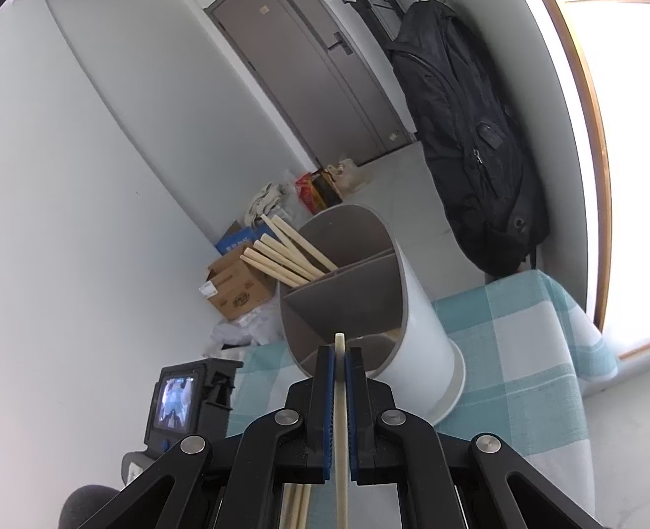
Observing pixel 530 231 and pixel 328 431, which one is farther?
pixel 530 231

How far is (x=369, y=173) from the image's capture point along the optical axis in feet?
7.165

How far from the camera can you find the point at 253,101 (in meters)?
2.201

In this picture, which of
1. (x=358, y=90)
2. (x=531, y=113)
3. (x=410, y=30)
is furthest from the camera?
(x=358, y=90)

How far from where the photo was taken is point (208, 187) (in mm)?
1553

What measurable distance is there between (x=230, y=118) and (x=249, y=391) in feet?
6.507

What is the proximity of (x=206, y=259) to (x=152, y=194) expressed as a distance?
409mm

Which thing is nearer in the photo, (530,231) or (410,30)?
(410,30)

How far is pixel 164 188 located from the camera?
4.176 ft

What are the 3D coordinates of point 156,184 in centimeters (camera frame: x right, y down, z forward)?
(-79.1, -38.0, 123.5)

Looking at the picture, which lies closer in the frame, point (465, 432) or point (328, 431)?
point (328, 431)

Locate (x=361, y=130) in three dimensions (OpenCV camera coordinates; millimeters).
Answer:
(289, -1106, 2335)

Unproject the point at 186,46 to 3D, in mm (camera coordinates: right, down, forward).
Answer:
(-1033, -1594, 1638)

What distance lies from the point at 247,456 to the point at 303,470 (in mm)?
15

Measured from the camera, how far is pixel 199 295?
128.3cm

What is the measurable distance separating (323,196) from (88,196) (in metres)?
1.428

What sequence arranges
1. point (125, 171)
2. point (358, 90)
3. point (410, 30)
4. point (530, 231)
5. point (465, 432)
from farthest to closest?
point (358, 90), point (125, 171), point (530, 231), point (410, 30), point (465, 432)

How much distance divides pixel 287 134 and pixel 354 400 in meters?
2.635

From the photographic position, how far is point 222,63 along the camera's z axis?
195.9 centimetres

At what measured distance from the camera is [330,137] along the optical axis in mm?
2437

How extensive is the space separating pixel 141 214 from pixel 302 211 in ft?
2.896

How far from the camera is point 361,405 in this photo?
0.082 m

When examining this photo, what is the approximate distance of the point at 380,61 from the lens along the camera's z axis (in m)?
1.909
